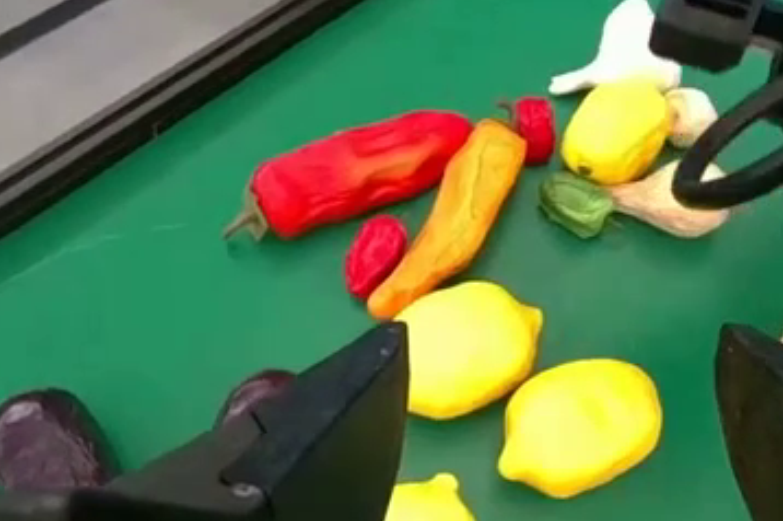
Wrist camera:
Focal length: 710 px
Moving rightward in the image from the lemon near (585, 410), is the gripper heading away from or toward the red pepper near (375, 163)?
Away from.

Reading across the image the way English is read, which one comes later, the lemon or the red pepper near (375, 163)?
The lemon.

